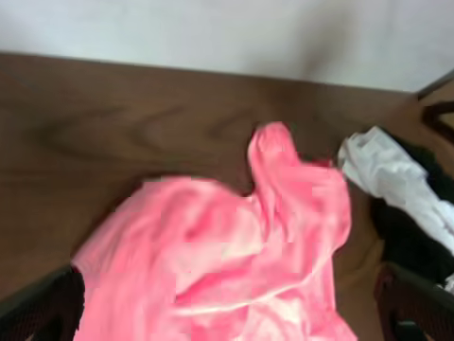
* **axial distance tip to the pink cloth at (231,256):** 201 mm.
* **lateral gap from the jaws to the pink cloth:** Right: 8 mm.
